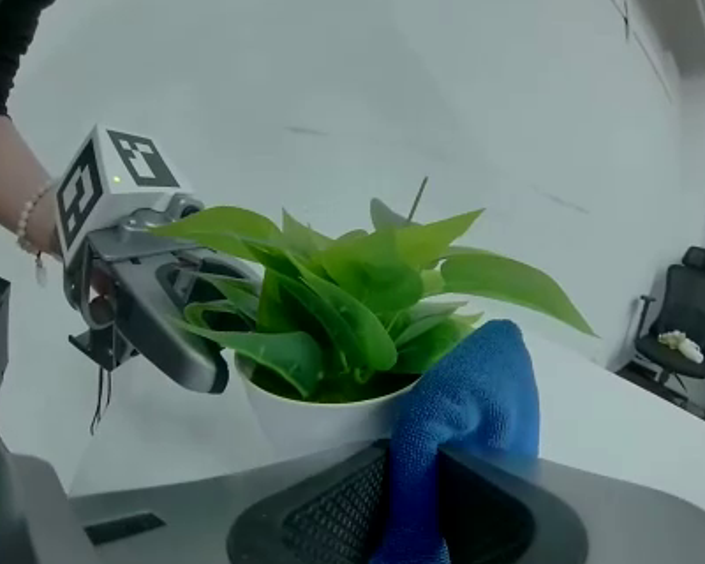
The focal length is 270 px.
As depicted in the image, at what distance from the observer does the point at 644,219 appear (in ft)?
3.08

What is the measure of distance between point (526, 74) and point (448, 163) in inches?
15.49

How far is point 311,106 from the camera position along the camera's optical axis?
17.60 inches

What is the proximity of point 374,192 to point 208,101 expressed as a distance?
0.33m

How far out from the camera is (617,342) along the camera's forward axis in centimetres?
119.2

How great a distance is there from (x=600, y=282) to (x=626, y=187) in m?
0.49

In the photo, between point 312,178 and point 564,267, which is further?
point 564,267

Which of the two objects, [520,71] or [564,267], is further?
[564,267]

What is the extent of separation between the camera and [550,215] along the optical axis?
0.68 m

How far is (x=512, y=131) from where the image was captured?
0.57 metres

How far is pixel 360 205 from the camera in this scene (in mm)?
513

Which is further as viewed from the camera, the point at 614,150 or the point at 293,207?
the point at 614,150

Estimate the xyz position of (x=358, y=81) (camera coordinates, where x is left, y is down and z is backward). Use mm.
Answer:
(6, -376, -455)

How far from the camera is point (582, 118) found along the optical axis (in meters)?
0.63

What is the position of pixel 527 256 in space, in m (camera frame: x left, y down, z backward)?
(-0.518, -0.088, -0.690)

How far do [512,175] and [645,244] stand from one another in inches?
55.09

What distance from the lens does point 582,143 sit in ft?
2.15

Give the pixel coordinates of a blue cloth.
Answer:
(416, 464)
